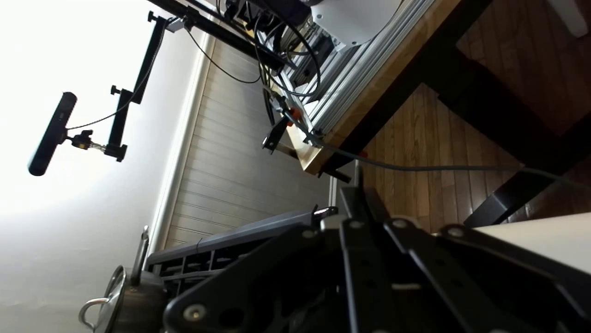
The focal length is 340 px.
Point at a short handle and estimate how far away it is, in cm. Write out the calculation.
Pixel: (142, 250)
Opposite edges: (133, 286), (147, 226)
Size in the image = sqrt((147 - 133)^2 + (286 - 226)^2) = 62 px
True size: about 12.2 cm
Distance = focal length * true size / size in the image = 340 * 12.2 / 62 = 66.9 cm
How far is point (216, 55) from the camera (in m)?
1.25
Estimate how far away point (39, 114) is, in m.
0.89
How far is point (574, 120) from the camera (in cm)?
107.9
